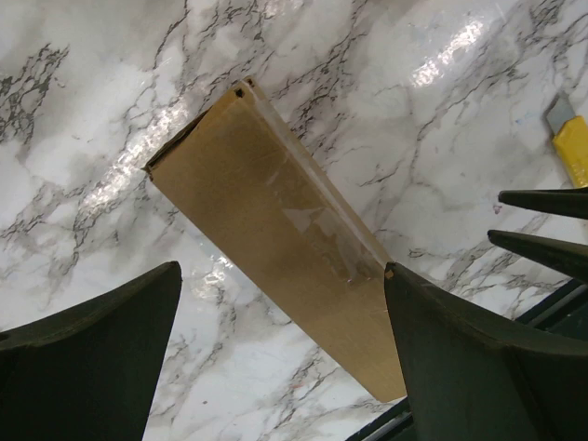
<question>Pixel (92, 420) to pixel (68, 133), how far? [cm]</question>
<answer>Approximately 18.8 cm</answer>
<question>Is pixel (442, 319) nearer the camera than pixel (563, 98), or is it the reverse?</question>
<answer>Pixel (442, 319)</answer>
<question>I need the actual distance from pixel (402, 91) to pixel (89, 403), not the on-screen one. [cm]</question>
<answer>Approximately 22.7 cm</answer>
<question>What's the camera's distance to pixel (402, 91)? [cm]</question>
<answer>Approximately 23.2 cm</answer>
